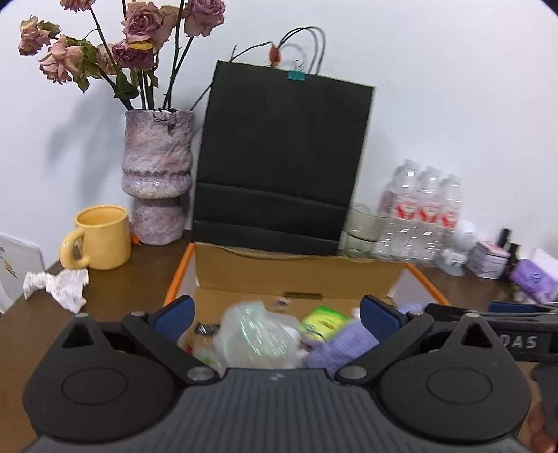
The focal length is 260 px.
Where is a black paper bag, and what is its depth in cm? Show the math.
Pixel: (281, 144)
Edge pixels: (200, 149), (356, 174)
Apparent span = √((356 − 200)² + (174 − 149)²) = 158 px
Actual span ≈ 24.8 cm
Depth = focal length × actual span ÷ apparent span = 260 × 24.8 ÷ 158 = 40.8 cm
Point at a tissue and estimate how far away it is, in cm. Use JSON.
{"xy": [65, 286], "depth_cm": 26.4}
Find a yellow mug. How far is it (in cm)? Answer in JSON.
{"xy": [101, 233], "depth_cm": 32.3}
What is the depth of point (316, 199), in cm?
41.4
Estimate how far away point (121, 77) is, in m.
0.31
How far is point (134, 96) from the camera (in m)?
0.33
